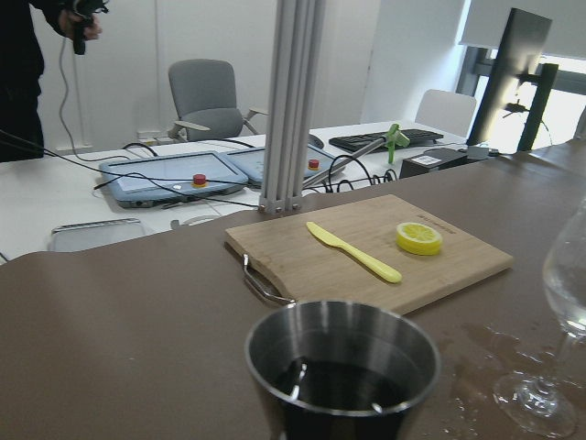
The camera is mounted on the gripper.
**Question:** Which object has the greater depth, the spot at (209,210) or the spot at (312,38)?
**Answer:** I'd go with the spot at (209,210).

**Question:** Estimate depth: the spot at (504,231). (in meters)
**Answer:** It's 0.704 metres away.

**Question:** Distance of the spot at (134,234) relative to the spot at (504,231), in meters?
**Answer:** Roughly 0.617 metres.

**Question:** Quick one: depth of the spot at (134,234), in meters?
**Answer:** About 0.719 metres.

